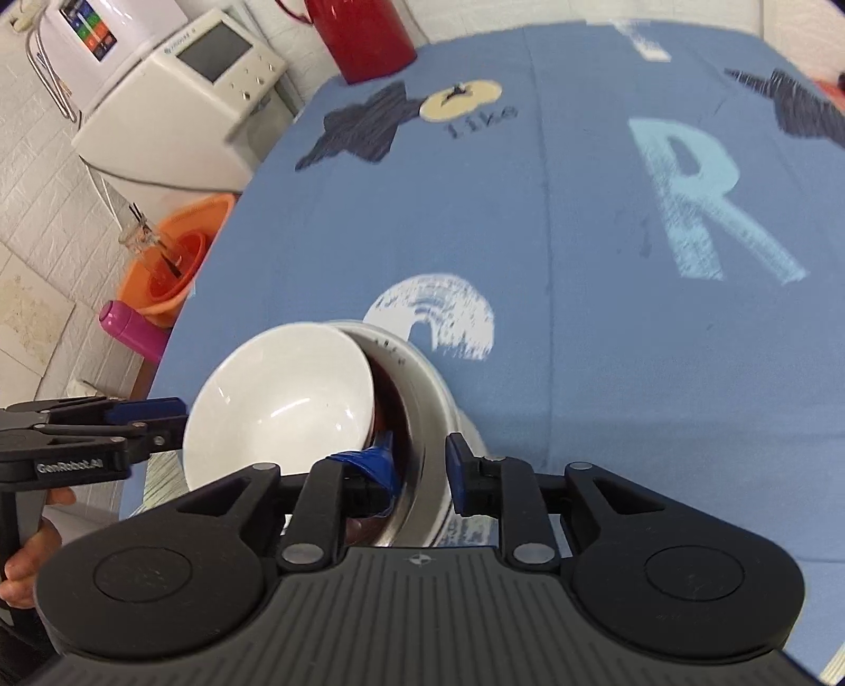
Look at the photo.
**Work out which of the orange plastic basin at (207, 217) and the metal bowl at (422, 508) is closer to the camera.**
That would be the metal bowl.

